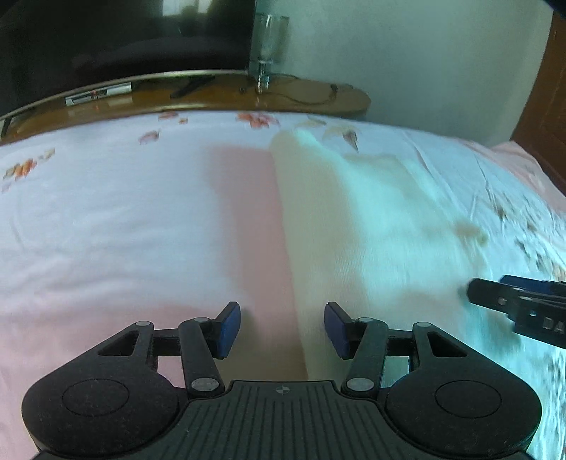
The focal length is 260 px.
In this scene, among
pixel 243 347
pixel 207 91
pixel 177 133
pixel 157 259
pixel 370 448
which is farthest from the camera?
pixel 207 91

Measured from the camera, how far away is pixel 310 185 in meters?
0.22

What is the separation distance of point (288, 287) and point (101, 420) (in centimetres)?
15.7

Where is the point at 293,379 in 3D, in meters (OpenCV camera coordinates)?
(0.006, 0.081, 0.144)

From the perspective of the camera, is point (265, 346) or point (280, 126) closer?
point (265, 346)

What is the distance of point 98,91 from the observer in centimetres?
61.8

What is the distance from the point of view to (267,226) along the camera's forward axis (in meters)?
0.23

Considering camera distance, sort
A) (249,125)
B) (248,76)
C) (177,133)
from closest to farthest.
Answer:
(177,133)
(249,125)
(248,76)

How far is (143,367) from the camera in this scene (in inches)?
2.44

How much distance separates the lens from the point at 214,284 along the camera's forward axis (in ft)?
0.59

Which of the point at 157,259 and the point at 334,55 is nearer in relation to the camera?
the point at 157,259

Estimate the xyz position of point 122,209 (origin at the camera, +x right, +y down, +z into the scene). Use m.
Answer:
(-0.149, -0.032, 0.212)

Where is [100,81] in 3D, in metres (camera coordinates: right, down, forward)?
(-0.603, -0.536, 0.589)

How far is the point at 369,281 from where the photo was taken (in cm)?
16.2

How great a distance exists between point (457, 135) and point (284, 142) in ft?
4.92

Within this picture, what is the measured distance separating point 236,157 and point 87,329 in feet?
0.79

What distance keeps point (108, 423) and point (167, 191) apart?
232 millimetres

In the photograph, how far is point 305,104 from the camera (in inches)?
27.97

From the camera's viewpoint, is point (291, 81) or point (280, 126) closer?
point (280, 126)

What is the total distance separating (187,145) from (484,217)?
0.43 m

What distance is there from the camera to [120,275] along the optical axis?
0.550 ft

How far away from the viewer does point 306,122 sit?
40.2 centimetres

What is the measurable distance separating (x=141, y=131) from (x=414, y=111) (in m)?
1.28
